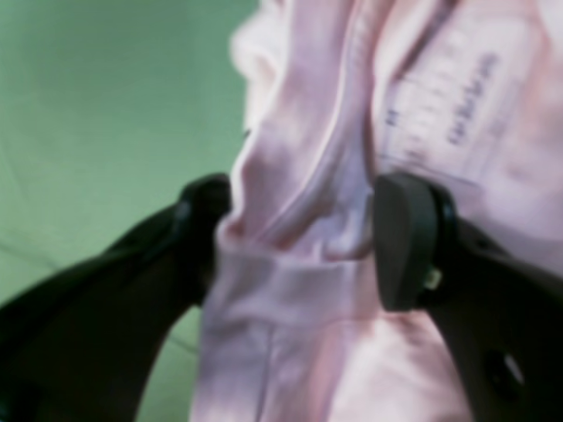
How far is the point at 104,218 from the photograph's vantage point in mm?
189

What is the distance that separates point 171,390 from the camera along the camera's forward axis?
7.17 inches

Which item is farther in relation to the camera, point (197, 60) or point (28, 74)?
point (28, 74)

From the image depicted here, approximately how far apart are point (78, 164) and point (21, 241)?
69mm

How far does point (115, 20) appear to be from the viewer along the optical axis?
17.5 cm

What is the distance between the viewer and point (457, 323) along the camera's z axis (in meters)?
0.078

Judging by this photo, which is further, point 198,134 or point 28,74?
point 28,74

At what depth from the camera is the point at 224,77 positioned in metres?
0.157

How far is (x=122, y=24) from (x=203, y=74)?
56mm

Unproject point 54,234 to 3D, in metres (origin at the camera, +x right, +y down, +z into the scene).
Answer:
(-0.137, 0.014, 0.202)

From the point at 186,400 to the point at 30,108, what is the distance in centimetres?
19.4

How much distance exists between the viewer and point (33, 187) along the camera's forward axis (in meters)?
0.204

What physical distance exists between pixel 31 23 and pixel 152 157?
0.113 m

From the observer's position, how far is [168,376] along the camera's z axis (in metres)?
0.182

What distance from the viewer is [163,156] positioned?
172mm

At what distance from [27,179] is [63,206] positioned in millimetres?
32

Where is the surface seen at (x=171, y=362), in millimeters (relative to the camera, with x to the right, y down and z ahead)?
(-61, 84, 181)

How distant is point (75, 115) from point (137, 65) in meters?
0.050

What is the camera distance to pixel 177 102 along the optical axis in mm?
167

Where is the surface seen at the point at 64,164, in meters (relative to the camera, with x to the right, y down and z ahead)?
(-0.126, -0.027, 0.195)
